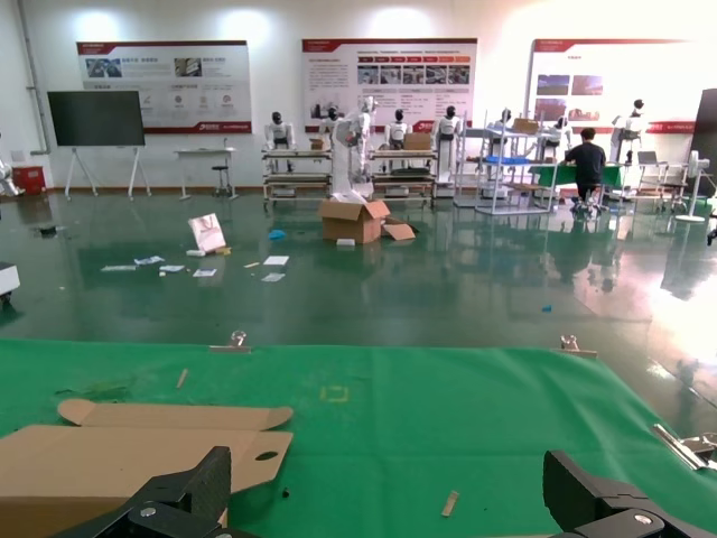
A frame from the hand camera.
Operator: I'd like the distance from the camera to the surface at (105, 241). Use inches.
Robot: Depth: 181.2 in.
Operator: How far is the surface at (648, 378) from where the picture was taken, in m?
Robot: The depth is 2.221 m.
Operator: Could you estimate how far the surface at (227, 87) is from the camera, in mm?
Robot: 6018 mm.
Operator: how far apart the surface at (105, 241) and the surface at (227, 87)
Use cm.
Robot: 276.6 cm
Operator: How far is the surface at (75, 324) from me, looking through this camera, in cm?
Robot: Roughly 285.3 cm.
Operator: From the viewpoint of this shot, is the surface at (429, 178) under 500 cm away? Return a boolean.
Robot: False
